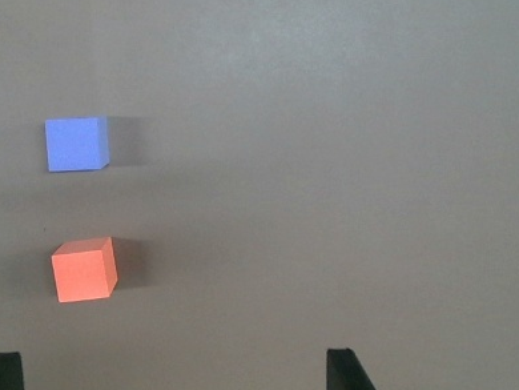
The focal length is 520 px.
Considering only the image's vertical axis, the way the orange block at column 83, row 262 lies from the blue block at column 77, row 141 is down.
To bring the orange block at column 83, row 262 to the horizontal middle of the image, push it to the right.
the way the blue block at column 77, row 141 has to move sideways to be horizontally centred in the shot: right.
